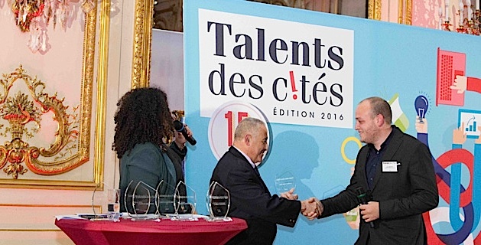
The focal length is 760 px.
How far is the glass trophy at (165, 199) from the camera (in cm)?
372.7
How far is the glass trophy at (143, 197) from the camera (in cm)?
334.4
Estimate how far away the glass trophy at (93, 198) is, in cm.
331.2
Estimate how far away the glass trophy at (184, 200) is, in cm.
373.2
